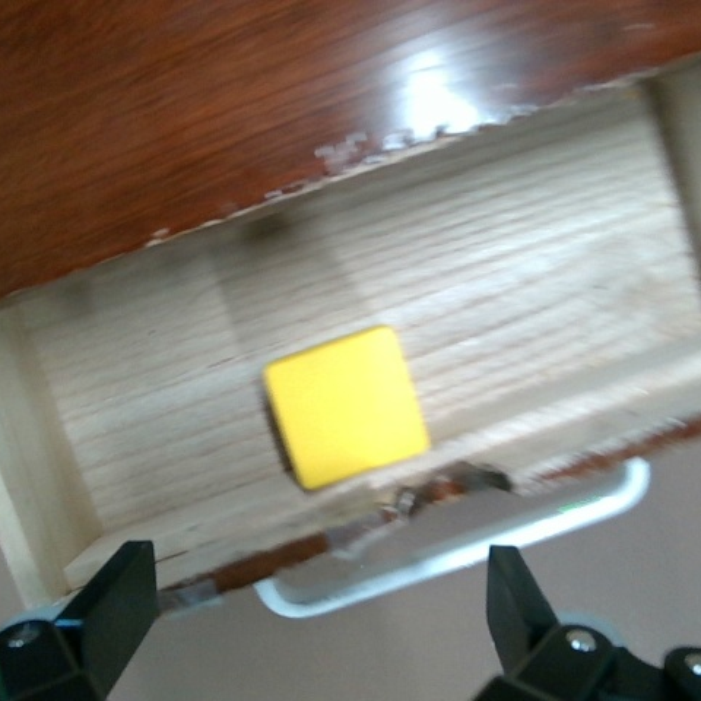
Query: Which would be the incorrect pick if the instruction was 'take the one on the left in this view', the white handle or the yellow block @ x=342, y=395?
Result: the white handle
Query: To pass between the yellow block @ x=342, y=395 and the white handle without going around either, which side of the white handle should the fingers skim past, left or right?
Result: left
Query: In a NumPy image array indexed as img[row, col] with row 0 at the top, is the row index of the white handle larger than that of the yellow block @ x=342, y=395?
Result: yes
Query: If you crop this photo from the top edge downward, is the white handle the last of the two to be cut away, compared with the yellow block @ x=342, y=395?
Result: yes
